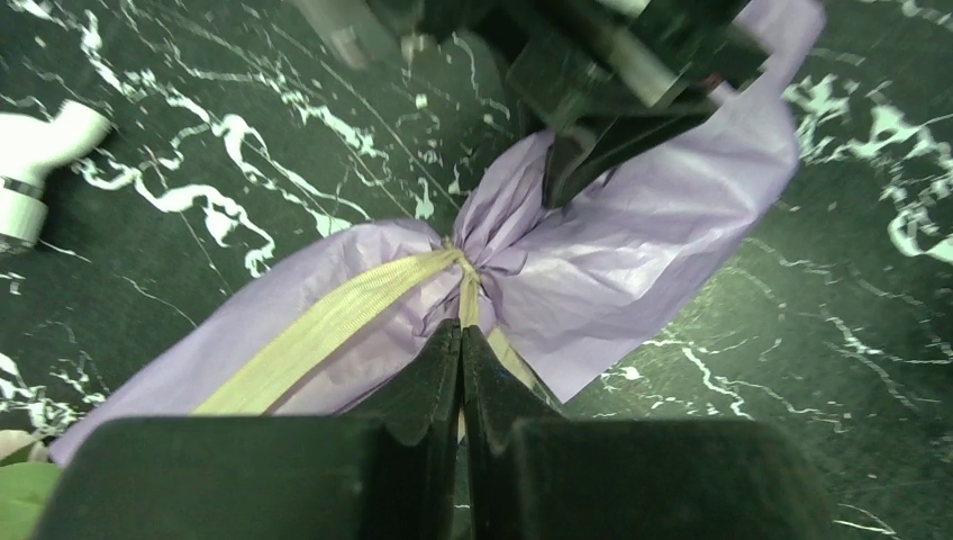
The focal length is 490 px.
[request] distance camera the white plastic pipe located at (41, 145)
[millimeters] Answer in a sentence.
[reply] The z-distance from the camera to the white plastic pipe located at (41, 145) is 244 mm.
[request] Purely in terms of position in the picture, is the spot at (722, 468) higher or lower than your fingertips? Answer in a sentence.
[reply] The spot at (722, 468) is lower in the picture.
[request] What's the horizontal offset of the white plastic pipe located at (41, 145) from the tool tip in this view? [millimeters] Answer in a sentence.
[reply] The side-to-side move that centers the gripper on the white plastic pipe located at (41, 145) is 215 mm left.
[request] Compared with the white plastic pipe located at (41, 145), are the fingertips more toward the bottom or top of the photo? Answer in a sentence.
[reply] The fingertips are closer to the bottom edge than the white plastic pipe located at (41, 145).
